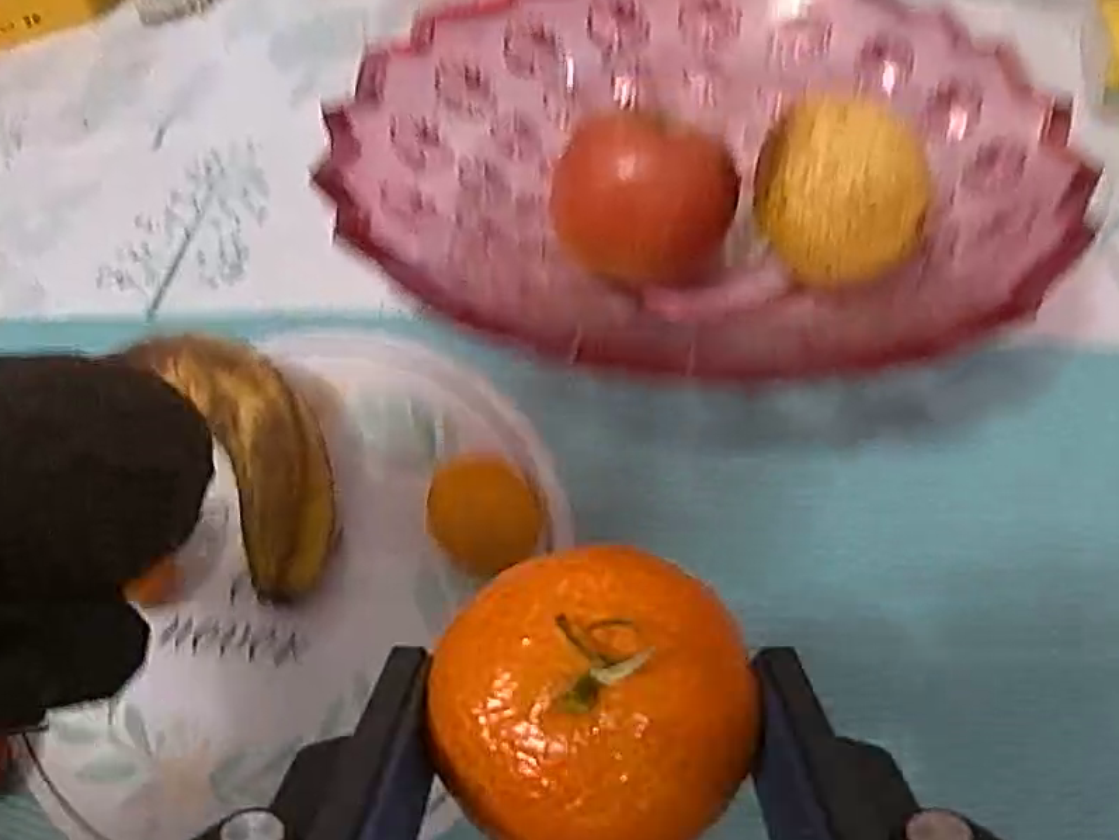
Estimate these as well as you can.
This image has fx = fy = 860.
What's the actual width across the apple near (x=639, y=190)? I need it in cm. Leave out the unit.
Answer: 6
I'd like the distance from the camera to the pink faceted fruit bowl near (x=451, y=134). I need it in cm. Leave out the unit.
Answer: 33
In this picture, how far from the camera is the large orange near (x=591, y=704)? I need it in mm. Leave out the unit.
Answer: 94
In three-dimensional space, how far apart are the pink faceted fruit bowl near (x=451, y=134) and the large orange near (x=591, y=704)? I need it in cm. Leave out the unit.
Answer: 29
